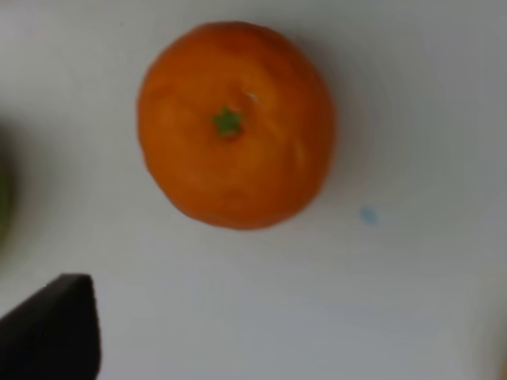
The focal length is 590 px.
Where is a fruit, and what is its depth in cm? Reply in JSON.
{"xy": [235, 115], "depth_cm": 19.5}
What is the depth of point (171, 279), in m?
0.251
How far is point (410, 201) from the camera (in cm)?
24.3
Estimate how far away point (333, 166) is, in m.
0.245
